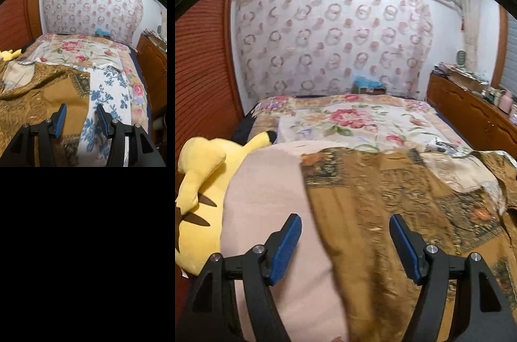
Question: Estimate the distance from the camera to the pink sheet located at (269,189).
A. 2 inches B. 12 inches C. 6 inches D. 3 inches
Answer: C. 6 inches

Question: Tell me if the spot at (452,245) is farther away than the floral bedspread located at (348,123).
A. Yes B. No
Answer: B. No

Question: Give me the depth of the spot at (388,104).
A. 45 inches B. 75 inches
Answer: A. 45 inches

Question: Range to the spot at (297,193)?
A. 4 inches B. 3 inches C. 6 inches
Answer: C. 6 inches

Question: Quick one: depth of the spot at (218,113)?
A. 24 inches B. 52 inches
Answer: A. 24 inches

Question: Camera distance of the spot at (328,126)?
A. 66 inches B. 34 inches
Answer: B. 34 inches

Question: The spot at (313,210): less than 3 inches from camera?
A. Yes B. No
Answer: B. No

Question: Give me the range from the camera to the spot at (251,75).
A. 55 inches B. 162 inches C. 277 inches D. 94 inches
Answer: A. 55 inches

